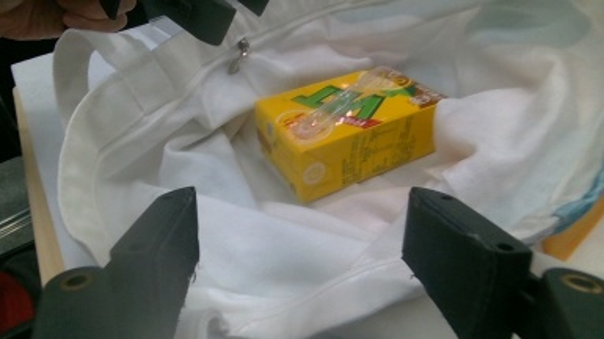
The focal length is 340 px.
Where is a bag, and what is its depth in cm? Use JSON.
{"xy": [302, 270], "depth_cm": 16.0}
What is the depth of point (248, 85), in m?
0.257
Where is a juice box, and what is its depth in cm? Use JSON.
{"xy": [369, 107], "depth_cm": 20.6}
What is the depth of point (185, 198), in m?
0.092
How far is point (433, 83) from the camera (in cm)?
28.9
